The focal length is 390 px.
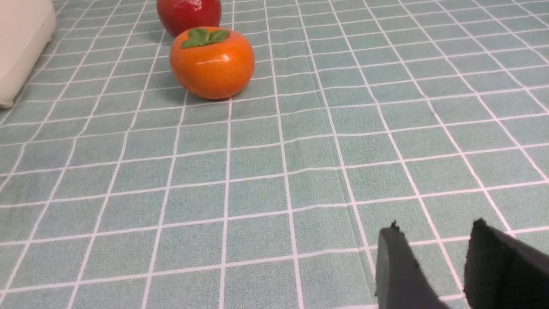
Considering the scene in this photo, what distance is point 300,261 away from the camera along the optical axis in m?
0.26

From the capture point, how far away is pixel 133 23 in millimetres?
586

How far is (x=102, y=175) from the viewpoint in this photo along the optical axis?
33.7 cm

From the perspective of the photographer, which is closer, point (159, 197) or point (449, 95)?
point (159, 197)

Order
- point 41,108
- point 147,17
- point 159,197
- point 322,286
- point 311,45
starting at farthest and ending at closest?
point 147,17 → point 311,45 → point 41,108 → point 159,197 → point 322,286

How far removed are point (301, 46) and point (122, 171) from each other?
0.27 metres

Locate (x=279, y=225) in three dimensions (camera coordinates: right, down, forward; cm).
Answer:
(-0.3, 4.6, 28.1)

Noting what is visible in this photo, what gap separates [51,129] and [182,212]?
19.8 cm

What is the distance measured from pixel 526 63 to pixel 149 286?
0.42m

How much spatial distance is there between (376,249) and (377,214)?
0.19 metres

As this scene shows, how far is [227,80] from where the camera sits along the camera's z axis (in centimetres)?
37.9

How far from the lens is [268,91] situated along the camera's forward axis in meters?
0.41

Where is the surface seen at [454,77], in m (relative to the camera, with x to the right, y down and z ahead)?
(0.178, -0.087, 0.406)

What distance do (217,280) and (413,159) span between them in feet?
0.59

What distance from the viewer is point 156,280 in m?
0.26

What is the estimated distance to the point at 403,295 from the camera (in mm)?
80

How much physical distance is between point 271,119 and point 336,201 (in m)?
0.12

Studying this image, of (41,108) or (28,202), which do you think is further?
(41,108)

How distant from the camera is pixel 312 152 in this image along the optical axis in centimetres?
33.7

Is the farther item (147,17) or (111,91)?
(147,17)

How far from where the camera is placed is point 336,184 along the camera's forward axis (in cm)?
30.5

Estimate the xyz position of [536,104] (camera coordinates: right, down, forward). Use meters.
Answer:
(0.234, -0.052, 0.360)

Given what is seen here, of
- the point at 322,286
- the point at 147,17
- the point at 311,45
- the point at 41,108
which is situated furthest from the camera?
the point at 147,17
